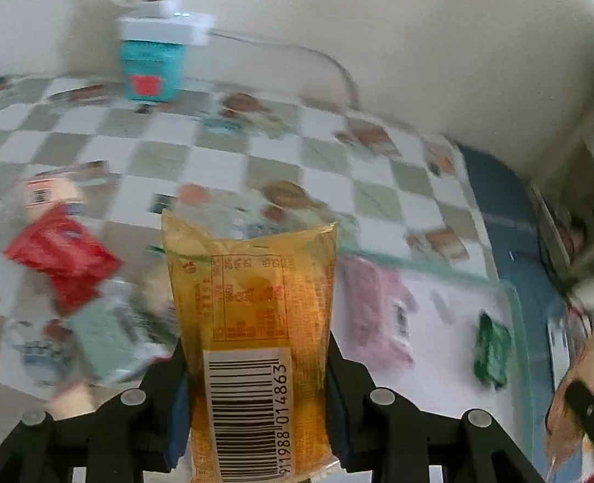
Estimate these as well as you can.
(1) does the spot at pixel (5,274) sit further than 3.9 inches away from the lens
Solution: Yes.
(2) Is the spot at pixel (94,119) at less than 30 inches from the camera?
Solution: Yes.
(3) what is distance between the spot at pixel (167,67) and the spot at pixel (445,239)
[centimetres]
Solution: 41.5 centimetres or so.
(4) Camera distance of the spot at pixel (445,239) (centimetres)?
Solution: I'd estimate 40.6 centimetres.
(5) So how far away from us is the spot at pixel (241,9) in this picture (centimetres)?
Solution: 36.6 centimetres or so.
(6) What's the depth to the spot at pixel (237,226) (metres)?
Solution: Approximately 0.332 metres.
